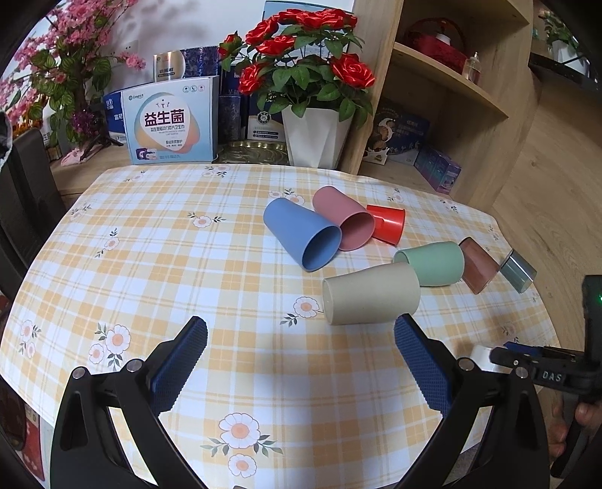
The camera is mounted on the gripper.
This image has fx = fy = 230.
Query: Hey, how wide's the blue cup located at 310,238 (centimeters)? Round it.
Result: 6cm
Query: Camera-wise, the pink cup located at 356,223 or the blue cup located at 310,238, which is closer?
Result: The blue cup
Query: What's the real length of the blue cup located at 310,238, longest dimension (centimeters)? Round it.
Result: 12cm
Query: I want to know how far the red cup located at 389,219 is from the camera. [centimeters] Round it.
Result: 36cm
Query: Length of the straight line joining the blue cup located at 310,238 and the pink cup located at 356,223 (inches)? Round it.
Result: 5in
